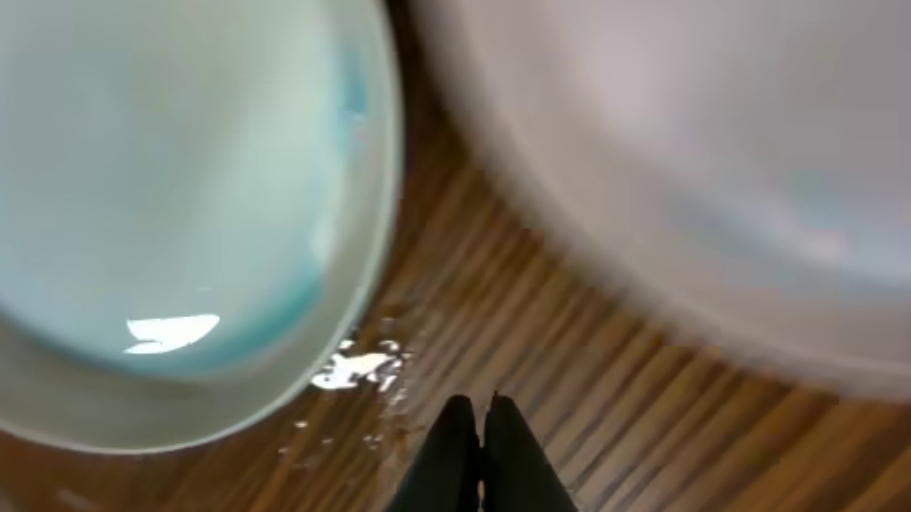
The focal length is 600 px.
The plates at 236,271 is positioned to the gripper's left.
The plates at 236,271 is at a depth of 16.5 cm.
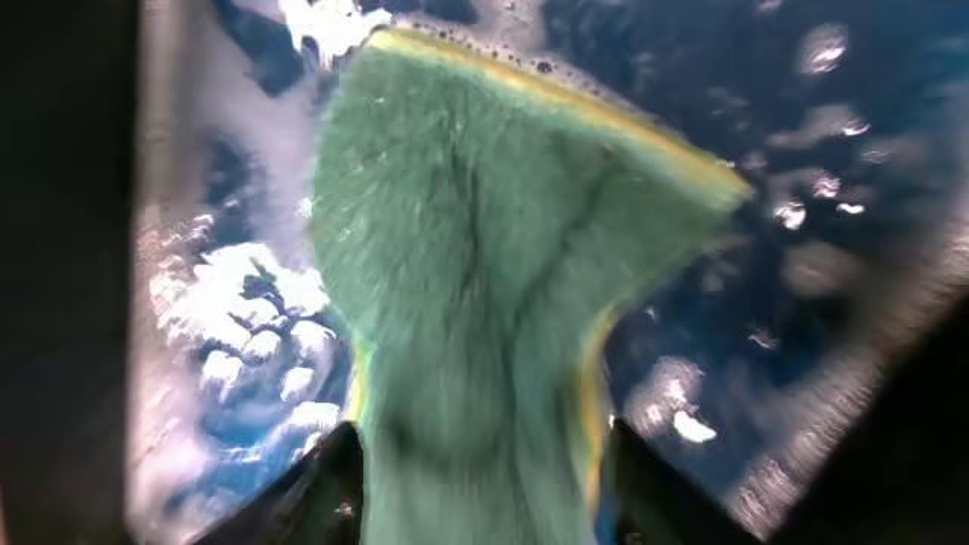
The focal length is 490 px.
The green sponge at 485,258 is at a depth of 10.2 cm.
